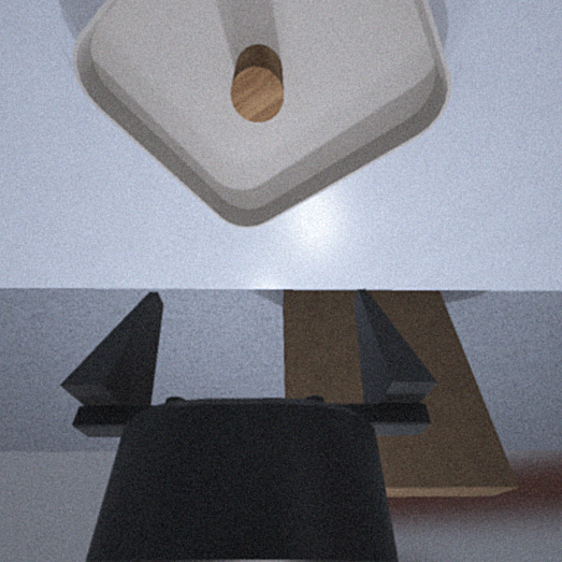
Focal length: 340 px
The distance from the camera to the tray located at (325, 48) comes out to 0.258 m.
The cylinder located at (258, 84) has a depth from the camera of 0.233 m.
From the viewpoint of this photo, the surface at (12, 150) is 0.320 m away.
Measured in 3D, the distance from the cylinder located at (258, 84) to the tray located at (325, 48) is 0.069 m.
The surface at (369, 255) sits 0.441 m from the camera.
